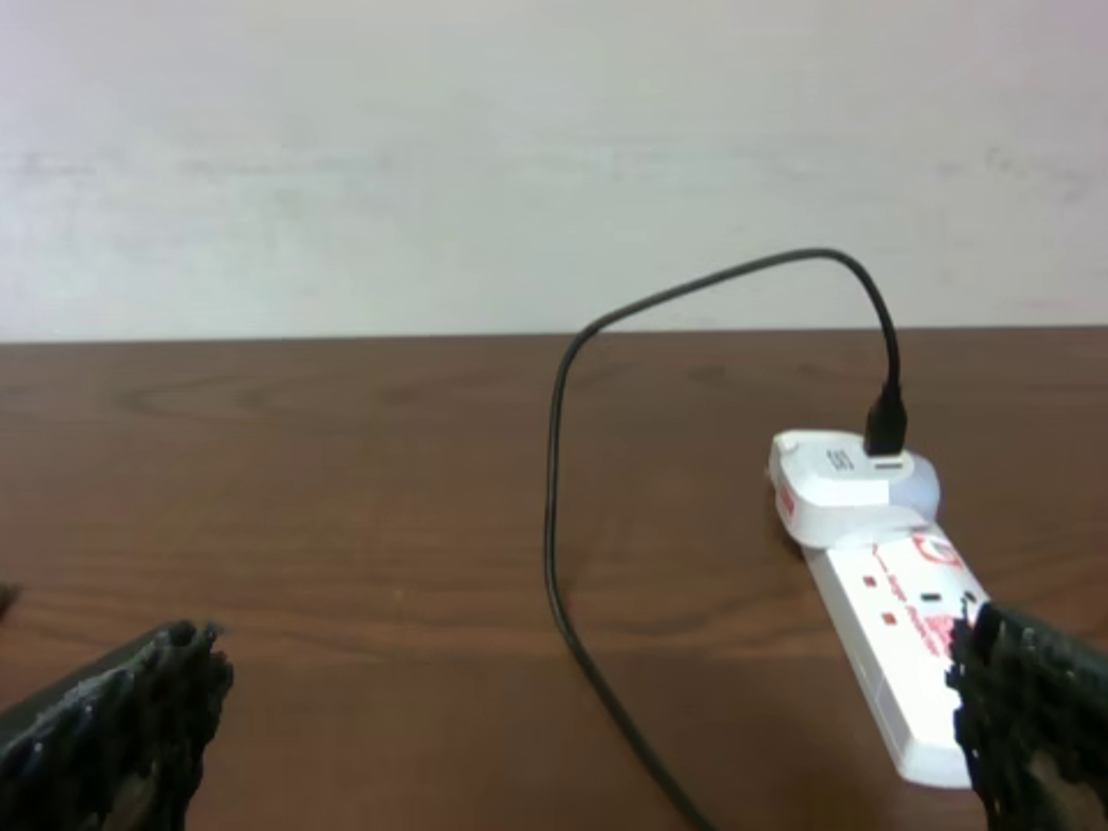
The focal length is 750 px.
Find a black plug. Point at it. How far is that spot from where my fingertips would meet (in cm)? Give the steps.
Where the fingertips would meet: pixel (568, 687), depth: about 9.5 cm
Black plug: pixel (887, 414), depth: about 34.3 cm
Forward = object depth - fingertip depth = 34.3 - 9.5 = 24.8 cm
Right of the fingertips: about 14.6 cm
Down from the fingertips: about -3.4 cm
Total distance = sqrt(forward^2 + right^2 + down^2) = sqrt(24.8^2 + 14.6^2 + (-3.4)^2) = 29.0 cm
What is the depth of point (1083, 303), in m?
0.614
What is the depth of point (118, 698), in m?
0.074
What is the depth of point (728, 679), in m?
0.306
